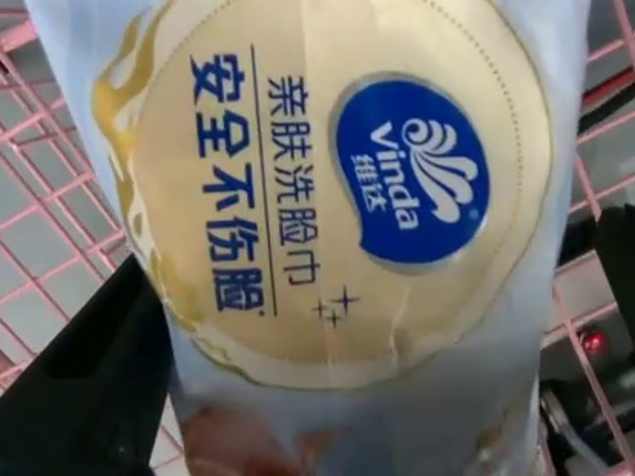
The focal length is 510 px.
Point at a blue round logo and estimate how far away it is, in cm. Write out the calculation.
Pixel: (407, 142)
Opposite edges: (387, 78), (440, 260)
Apparent size = sqrt((440 - 387)^2 + (260 - 78)^2) = 190 px
Actual size: about 2.7 cm
Distance = focal length * actual size / apparent size = 510 * 2.7 / 190 = 7.2 cm
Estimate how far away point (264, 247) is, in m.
0.07
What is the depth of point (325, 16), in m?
0.07
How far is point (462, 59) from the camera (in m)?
0.07
